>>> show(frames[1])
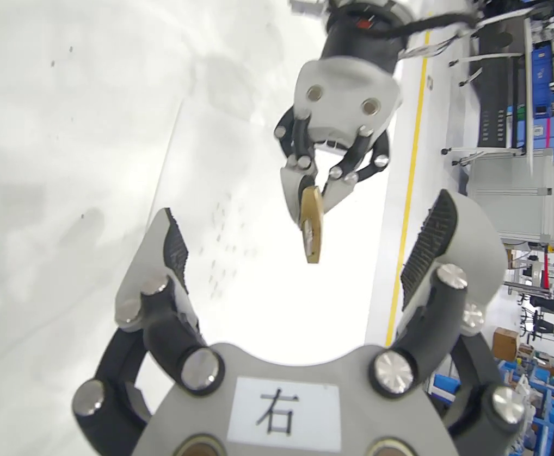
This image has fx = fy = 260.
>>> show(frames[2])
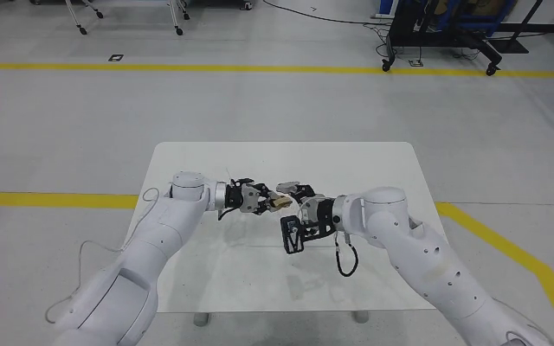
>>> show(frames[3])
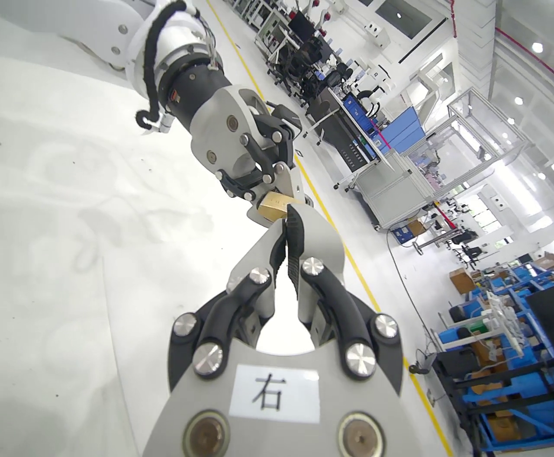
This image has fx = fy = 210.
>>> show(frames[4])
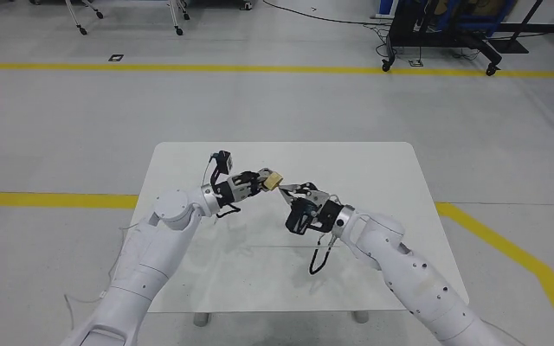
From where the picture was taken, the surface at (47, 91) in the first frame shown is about 20.2 centimetres away.
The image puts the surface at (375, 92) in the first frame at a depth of 16.0 centimetres.
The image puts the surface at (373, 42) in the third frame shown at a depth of 520.8 centimetres.
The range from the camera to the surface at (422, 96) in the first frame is 206.8 centimetres.
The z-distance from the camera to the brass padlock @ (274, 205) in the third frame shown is 16.8 centimetres.
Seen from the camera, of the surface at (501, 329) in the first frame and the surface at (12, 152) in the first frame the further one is the surface at (501, 329) in the first frame.
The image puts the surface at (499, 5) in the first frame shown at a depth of 276.6 centimetres.
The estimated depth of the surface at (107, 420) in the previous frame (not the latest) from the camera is 17.2 centimetres.
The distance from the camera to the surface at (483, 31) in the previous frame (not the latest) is 409.3 centimetres.
